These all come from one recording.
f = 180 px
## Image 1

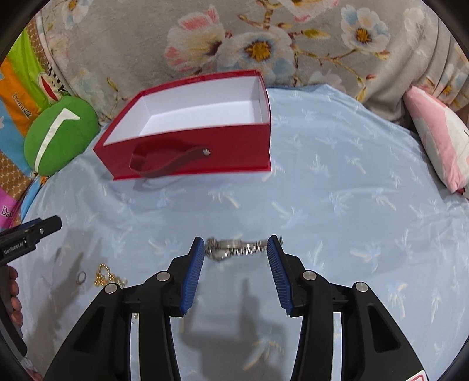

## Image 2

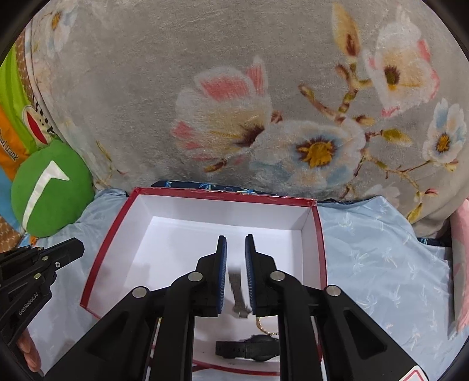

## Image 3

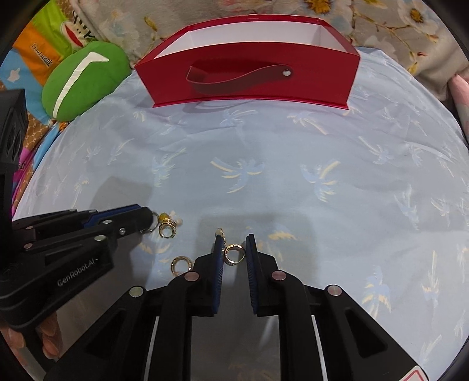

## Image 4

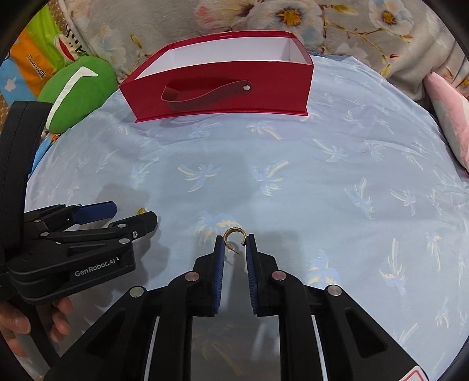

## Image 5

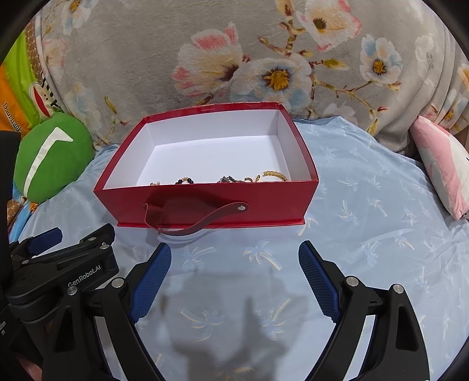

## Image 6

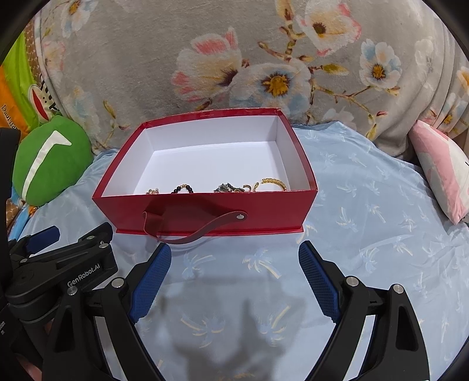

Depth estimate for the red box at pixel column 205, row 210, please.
9.0 inches, roughly.
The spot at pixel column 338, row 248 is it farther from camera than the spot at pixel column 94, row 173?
nope
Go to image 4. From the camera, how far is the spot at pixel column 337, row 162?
I'd estimate 7.7 inches.
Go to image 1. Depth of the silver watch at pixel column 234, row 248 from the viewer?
The camera is 8.3 inches from the silver watch at pixel column 234, row 248.
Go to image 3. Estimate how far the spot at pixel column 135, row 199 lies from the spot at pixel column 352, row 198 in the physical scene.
~8.3 inches
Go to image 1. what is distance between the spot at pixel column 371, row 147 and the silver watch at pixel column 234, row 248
About 15.1 inches.
